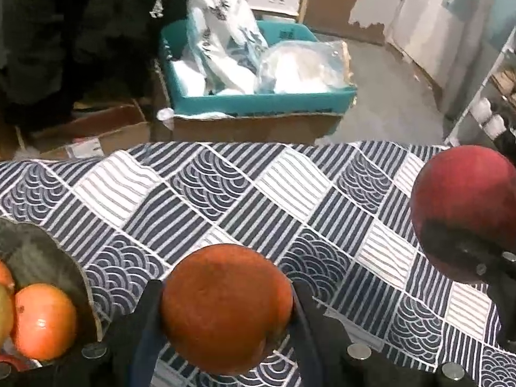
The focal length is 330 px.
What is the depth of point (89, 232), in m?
0.31
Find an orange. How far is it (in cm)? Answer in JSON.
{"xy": [225, 300], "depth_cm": 9.6}
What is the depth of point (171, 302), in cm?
10.0
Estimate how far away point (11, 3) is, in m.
0.35
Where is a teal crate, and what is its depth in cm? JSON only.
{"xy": [174, 36], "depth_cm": 59.3}
